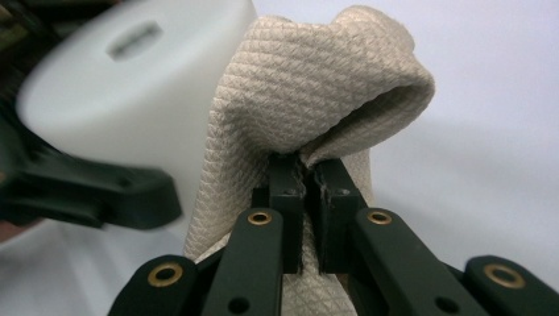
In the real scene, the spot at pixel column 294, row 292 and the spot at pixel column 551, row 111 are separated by 7.0 inches, point to point.
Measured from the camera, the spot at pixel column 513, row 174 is 5.7 inches away.
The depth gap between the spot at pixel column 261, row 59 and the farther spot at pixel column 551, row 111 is 3.4 inches.
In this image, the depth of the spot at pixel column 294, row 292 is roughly 3.0 inches.
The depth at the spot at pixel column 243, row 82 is 2.9 inches.
